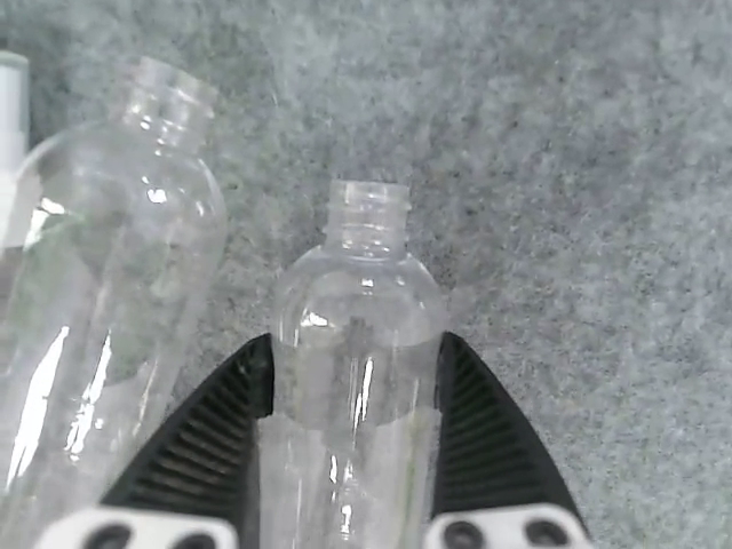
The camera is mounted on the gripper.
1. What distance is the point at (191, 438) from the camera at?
9.4 centimetres
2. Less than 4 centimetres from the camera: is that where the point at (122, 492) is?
no
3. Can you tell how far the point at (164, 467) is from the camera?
8.6 centimetres
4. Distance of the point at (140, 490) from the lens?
8.1 centimetres
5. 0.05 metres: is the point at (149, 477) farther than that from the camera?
yes
